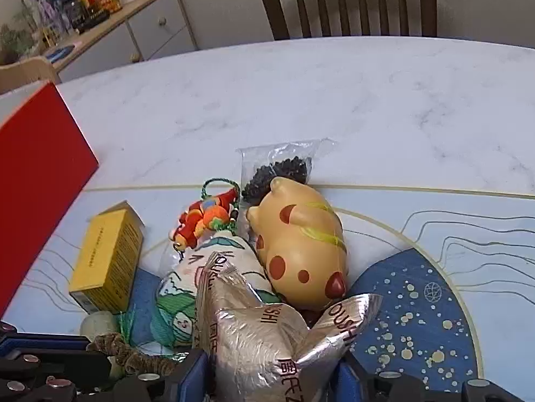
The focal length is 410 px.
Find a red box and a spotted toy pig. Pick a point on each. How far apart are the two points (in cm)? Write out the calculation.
Red box: at (1, 218), depth: about 28.0 cm
Spotted toy pig: at (300, 246), depth: about 20.1 cm
Difference across the image: about 23.5 cm
Depth difference = 28.0 - 20.1 = 7.9 cm
Total distance = sqrt(difference across the image^2 + depth difference^2) = sqrt(23.5^2 + 7.9^2) = 24.8 cm
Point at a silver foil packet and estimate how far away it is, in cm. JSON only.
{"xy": [262, 360], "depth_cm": 12.4}
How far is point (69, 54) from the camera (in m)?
0.699
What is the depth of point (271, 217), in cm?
22.0
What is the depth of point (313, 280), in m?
0.195
